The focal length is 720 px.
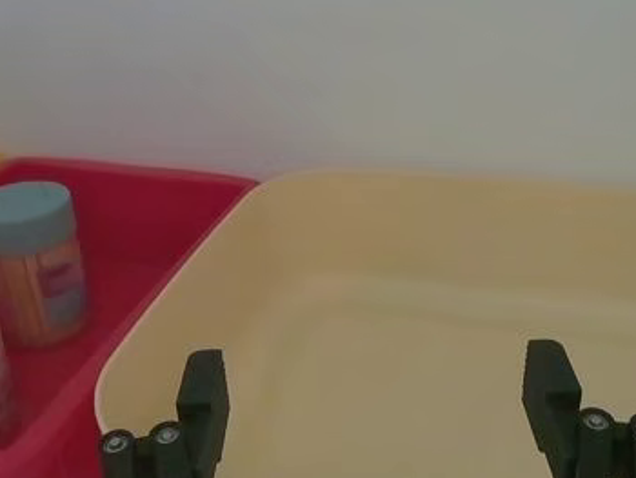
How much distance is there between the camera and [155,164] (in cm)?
47.9

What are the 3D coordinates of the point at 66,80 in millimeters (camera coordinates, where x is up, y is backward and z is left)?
(104, -469, 164)

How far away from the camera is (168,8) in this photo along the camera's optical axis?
43.0 centimetres

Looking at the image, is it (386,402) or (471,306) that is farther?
(471,306)

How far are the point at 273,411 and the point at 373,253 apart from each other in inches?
4.98

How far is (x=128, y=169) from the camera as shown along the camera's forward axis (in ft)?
1.491

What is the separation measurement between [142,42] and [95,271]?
15.0 cm

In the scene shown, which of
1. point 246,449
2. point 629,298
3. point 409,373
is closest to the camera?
point 246,449

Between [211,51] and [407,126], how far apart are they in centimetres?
12.8

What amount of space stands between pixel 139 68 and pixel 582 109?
0.270 m

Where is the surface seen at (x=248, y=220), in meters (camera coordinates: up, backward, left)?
(0.010, -0.397, 0.038)

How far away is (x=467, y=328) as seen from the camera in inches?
16.44

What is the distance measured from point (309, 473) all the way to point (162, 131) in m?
0.246

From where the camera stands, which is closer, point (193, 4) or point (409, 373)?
point (409, 373)

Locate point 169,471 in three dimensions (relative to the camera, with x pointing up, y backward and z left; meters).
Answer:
(-0.045, -0.142, 0.029)

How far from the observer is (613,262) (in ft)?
1.341

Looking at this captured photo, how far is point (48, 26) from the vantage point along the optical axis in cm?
45.5

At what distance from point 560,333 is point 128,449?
1.044 feet

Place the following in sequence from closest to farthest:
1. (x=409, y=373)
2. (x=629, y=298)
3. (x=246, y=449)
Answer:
(x=246, y=449), (x=409, y=373), (x=629, y=298)

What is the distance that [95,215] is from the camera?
1.535ft

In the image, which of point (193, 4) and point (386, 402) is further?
point (193, 4)

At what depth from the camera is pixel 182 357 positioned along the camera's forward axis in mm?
327

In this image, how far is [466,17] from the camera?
0.389 meters
